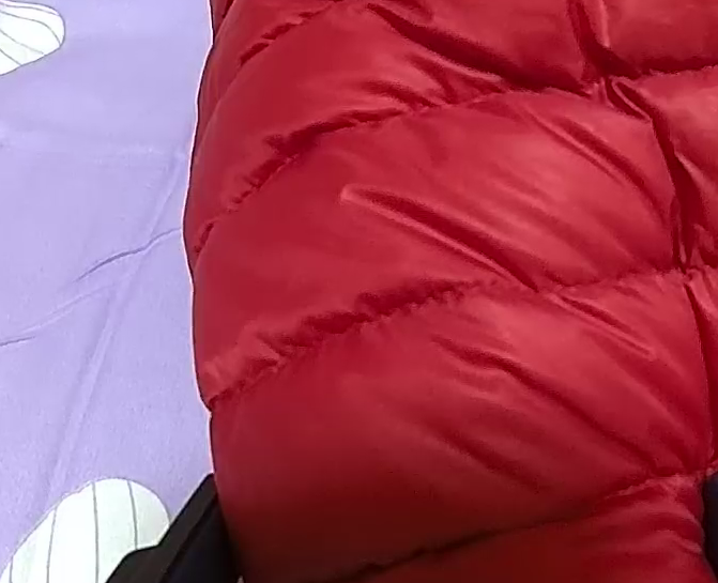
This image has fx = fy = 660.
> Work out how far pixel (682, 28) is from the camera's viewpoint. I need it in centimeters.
It's 8.8 centimeters away.
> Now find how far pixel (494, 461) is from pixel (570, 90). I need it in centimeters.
Around 5.6 centimeters.
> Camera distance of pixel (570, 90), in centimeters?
Somewhere near 9.3 centimeters.
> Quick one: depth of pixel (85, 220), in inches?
Around 9.1 inches.
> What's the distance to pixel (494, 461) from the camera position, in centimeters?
The depth is 8.1 centimeters.
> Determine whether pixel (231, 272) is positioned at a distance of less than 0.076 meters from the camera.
no
